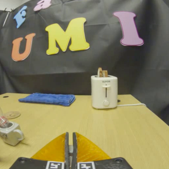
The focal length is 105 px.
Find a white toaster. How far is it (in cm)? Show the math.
Location: (104, 91)
Edges: (91, 92), (117, 92)
Size in pixels = 117 - 91 = 26 px
Real size: about 11.7 cm
Distance from the camera = focal length * real size / size in pixels = 105 * 11.7 / 26 = 47.2 cm
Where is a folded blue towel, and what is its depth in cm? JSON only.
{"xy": [47, 99], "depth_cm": 60.5}
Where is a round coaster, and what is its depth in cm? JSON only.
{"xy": [12, 114], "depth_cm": 41.3}
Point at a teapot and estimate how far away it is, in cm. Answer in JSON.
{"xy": [12, 131], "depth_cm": 20.6}
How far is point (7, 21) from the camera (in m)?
0.92
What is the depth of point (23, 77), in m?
0.85
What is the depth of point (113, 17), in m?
0.51
